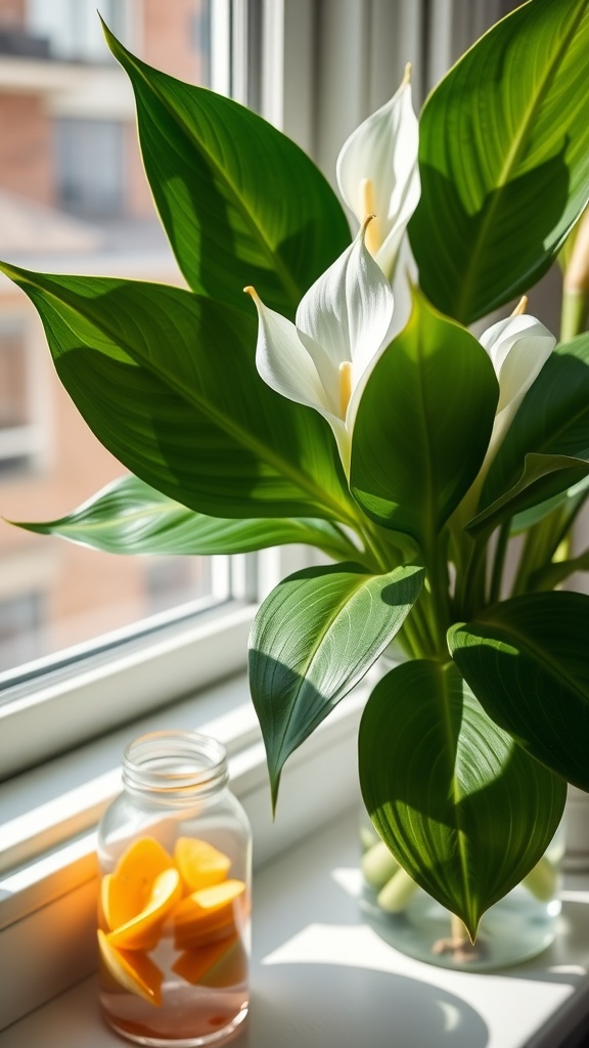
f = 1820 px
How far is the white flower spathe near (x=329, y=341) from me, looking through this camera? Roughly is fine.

Approximately 934 mm

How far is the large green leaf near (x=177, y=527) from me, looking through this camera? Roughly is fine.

Approximately 1035 mm

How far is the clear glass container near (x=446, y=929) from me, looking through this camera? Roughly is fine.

Approximately 1081 mm

